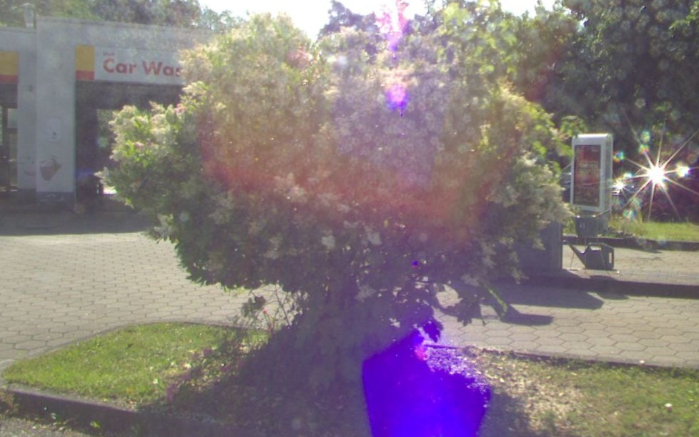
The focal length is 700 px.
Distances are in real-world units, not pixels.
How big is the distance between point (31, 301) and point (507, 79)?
5.83 meters

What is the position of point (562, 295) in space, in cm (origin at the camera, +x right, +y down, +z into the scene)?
(234, 80, 757)

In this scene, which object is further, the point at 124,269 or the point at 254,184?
the point at 124,269

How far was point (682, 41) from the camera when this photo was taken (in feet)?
51.9

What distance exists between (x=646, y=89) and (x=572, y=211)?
18.5 m

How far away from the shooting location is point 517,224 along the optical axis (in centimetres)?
409

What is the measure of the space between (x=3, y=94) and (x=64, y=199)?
10973 mm

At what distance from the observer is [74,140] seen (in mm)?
17854

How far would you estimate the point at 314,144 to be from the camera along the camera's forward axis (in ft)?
12.3

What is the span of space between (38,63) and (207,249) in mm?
17490

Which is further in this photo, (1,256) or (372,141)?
(1,256)

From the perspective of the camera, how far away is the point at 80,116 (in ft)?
62.9

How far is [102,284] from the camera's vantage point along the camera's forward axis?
27.9 ft

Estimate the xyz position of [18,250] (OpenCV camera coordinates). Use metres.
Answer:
(-4.93, 0.45, 10.98)

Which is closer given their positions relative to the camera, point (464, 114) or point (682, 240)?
point (464, 114)

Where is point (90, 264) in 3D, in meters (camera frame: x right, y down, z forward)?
(-3.48, 0.58, 9.85)

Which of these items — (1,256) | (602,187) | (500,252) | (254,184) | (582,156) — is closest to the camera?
(582,156)

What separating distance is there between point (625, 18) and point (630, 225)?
8.23m

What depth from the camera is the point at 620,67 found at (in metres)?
18.5

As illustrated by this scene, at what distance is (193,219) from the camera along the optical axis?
13.3 feet

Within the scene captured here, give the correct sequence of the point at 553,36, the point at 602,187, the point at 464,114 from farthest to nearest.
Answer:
the point at 553,36, the point at 602,187, the point at 464,114

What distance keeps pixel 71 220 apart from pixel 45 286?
6702 millimetres

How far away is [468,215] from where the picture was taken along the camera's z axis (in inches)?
138
